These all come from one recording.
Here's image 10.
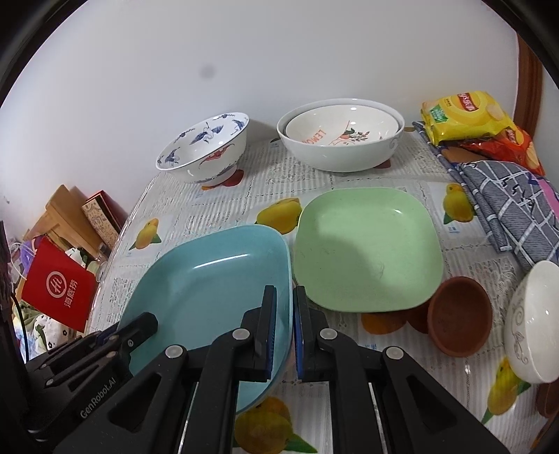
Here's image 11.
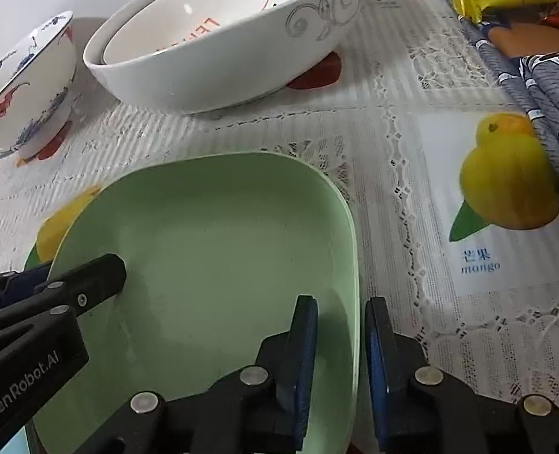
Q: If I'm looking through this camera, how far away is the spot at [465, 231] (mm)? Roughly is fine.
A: 132
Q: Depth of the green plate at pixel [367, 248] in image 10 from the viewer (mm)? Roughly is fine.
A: 219
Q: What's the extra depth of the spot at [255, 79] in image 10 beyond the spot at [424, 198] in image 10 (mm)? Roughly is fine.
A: 87
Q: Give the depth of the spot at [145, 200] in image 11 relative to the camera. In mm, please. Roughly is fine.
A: 169
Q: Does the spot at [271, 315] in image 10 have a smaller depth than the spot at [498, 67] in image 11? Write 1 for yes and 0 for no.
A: 1
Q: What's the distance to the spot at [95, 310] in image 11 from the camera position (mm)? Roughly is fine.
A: 155
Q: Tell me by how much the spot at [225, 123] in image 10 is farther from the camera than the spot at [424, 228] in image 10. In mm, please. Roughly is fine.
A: 176
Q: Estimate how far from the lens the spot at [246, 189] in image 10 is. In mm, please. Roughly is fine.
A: 326
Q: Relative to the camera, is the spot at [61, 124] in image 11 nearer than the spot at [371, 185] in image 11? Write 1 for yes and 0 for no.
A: 0
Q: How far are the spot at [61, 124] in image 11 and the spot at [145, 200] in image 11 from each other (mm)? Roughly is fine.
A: 211
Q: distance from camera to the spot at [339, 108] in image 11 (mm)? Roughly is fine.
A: 190
